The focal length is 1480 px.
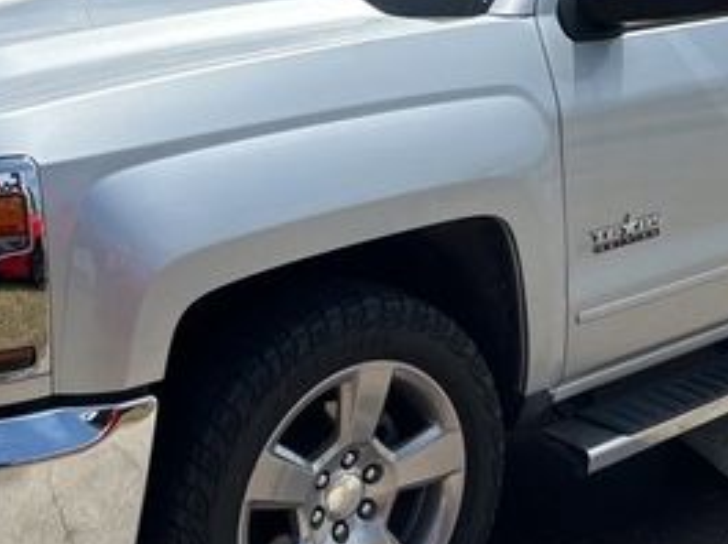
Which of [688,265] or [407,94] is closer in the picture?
[407,94]

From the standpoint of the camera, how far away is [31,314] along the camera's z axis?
2.50 meters

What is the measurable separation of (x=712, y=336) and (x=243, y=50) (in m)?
1.61

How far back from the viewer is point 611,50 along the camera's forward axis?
3.32m

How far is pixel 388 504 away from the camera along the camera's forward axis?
3153 millimetres

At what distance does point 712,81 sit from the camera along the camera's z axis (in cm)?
354

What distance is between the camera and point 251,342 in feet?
9.21

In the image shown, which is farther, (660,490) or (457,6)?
(660,490)

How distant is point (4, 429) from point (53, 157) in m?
0.46

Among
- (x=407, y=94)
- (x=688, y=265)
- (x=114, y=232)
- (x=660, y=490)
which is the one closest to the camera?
(x=114, y=232)

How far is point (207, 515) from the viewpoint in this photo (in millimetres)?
2777

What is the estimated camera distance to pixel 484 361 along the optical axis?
129 inches

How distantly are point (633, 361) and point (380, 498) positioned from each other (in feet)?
2.79

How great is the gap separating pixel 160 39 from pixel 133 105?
1.33 ft

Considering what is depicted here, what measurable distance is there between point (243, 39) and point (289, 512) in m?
0.95

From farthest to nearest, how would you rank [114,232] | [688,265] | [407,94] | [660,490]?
[660,490], [688,265], [407,94], [114,232]

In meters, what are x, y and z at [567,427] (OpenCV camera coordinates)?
(0.48, 0.37, 3.55)

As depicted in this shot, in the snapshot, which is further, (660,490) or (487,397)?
(660,490)

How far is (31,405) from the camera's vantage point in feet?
8.44

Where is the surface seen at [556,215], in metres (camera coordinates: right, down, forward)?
(0.42, -0.12, 3.21)

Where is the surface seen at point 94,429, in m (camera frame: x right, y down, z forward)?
(-0.46, 0.27, 2.57)

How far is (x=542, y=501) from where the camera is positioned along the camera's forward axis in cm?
416

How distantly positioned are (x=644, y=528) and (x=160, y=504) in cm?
168
